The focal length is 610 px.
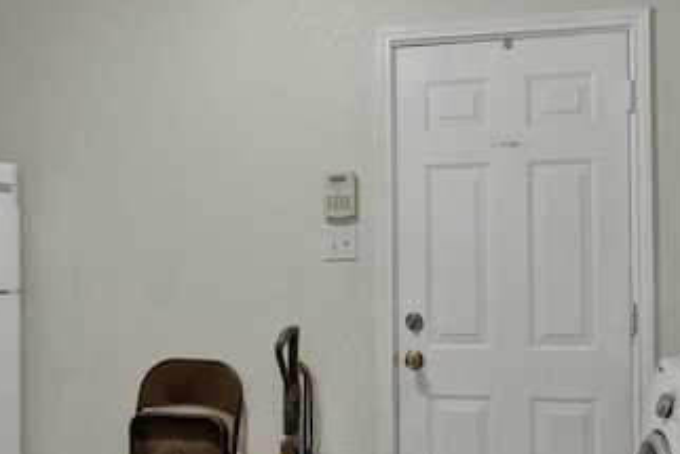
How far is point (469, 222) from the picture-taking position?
205 centimetres

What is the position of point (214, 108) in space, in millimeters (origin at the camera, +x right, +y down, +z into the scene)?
(-439, -432, 2427)

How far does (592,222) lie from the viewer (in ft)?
6.26

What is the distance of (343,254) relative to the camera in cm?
221

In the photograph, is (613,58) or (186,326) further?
(186,326)

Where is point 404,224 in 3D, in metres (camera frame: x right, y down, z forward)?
(0.23, -0.01, 2.13)

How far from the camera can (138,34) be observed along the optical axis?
255 cm

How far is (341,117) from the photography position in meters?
2.24

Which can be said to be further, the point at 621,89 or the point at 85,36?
the point at 85,36

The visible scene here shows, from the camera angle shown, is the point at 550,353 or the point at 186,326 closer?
the point at 550,353

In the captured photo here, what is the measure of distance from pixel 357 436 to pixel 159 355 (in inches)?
32.7

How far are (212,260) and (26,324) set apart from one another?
2.72 feet

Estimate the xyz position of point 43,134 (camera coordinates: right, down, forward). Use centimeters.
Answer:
(-112, -35, 269)

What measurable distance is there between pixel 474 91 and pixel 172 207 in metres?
1.21

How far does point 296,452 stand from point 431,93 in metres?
1.31

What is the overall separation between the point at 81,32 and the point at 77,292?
100 centimetres

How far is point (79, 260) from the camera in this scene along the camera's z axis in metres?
2.60

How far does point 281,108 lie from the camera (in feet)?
7.64

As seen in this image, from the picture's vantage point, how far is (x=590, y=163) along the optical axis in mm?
1919

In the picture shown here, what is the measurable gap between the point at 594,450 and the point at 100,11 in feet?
7.99

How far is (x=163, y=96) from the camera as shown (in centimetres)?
251
